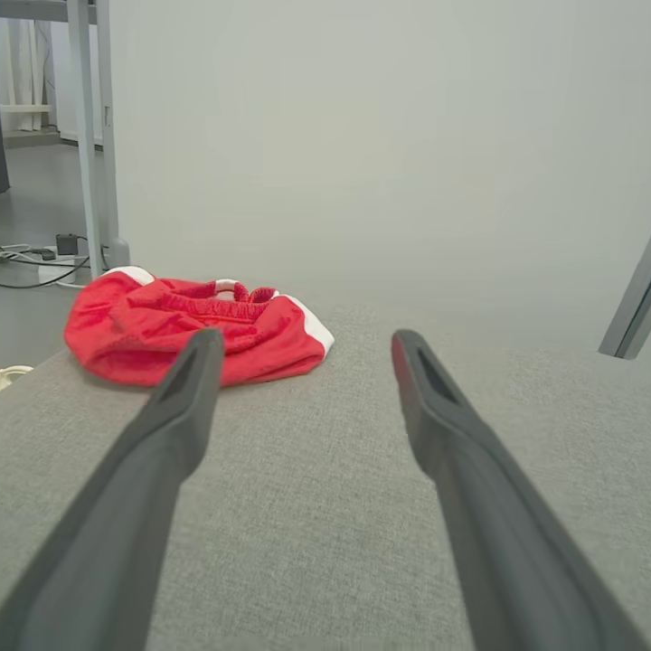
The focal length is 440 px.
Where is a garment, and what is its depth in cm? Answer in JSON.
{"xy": [137, 315], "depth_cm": 32.4}
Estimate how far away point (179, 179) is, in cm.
86.7
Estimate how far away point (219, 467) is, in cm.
26.8
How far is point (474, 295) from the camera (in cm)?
78.6
